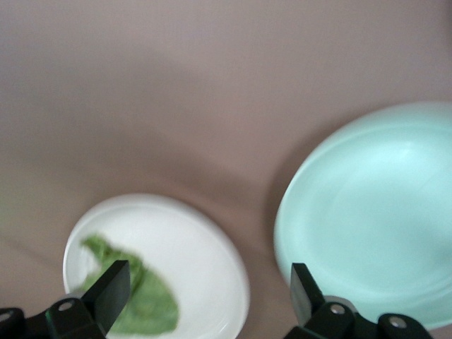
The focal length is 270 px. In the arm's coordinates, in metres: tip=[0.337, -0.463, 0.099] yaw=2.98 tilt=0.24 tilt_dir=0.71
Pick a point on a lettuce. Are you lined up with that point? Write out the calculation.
Lettuce: at (145, 300)
Spot straight below the gripper: (234, 207)
Gap right in the picture ≈ -0.099 m
Gap up in the picture ≈ -0.109 m
Picture right, in the arm's axes = (cos(yaw), sin(yaw)) = (cos(2.98), sin(2.98)) = (-0.987, 0.161)
Picture up, in the arm's axes = (-sin(yaw), cos(yaw)) = (-0.161, -0.987)
Move = gap right · picture right + gap up · picture up = -0.099 · (-0.987, 0.161) + (-0.109) · (-0.161, -0.987) = (0.115, 0.092) m
Goal = tip + move = (0.337, -0.463) + (0.115, 0.092) = (0.452, -0.371) m
Length of the move = √(0.115² + 0.092²) = 0.147 m
Lined up (within 0.02 m)? 0.147 ≥ 0.02, so no
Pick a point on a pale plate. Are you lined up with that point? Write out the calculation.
Pale plate: at (198, 251)
Spot straight below the gripper: (234, 207)
Gap right in the picture ≈ -0.037 m
Gap up in the picture ≈ -0.046 m
Picture right, in the arm's axes = (cos(yaw), sin(yaw)) = (cos(2.98), sin(2.98)) = (-0.987, 0.161)
Picture up, in the arm's axes = (-sin(yaw), cos(yaw)) = (-0.161, -0.987)
Move = gap right · picture right + gap up · picture up = -0.037 · (-0.987, 0.161) + (-0.046) · (-0.161, -0.987) = (0.044, 0.039) m
Goal = tip + move = (0.337, -0.463) + (0.044, 0.039) = (0.381, -0.424) m
Length of the move = √(0.044² + 0.039²) = 0.059 m
Lined up (within 0.02 m)? 0.059 ≥ 0.02, so no
